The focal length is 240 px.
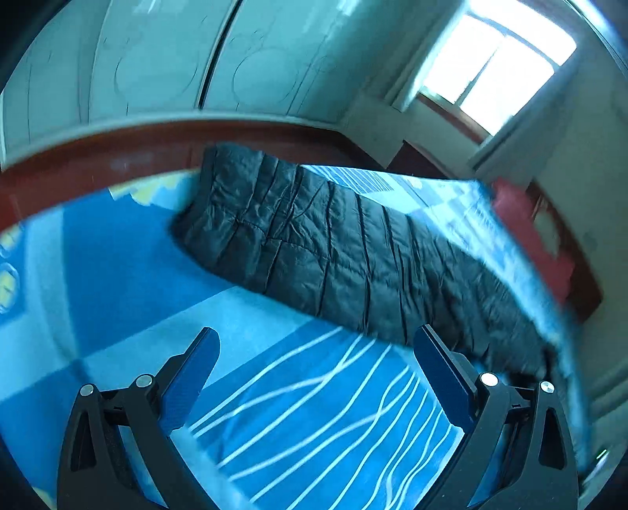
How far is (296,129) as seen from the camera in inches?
70.87

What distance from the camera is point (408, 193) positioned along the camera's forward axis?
392 millimetres

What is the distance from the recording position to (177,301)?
122 mm

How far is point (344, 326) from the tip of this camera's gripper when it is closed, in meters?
0.038

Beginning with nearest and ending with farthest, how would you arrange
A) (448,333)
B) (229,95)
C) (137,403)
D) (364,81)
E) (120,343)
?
(137,403)
(120,343)
(448,333)
(229,95)
(364,81)

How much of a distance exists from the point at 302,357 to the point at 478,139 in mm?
1952

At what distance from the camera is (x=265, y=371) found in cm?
12.2

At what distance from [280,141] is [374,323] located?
69.91 inches

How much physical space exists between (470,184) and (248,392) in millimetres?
1421

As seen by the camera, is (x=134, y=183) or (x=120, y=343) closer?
(x=120, y=343)

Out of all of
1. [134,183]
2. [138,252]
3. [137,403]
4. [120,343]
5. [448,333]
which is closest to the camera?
[137,403]

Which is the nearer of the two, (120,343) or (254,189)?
(120,343)

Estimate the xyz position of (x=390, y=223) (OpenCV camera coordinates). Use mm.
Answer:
(77, -41, 242)

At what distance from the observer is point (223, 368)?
0.112 meters

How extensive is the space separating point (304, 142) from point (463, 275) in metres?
1.879

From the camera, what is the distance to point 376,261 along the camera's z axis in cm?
20.1

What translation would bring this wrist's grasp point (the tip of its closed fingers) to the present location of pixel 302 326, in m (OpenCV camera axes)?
(-0.009, 0.006, 0.019)

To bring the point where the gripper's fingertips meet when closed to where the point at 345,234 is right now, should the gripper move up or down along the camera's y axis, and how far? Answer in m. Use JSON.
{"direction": "up", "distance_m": 0.058}

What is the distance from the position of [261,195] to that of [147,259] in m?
0.096

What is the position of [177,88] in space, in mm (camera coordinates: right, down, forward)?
(-806, -1004, 940)

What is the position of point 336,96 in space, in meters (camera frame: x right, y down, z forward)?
(0.179, -1.466, 1.757)

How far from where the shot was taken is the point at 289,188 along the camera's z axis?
19.4cm

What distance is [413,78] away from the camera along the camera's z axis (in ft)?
4.416

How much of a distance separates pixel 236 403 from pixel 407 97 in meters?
2.078

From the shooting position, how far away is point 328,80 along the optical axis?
1543mm

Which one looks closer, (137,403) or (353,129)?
(137,403)

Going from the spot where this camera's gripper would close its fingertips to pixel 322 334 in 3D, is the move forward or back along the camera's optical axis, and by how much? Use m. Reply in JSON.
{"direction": "forward", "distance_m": 0.022}
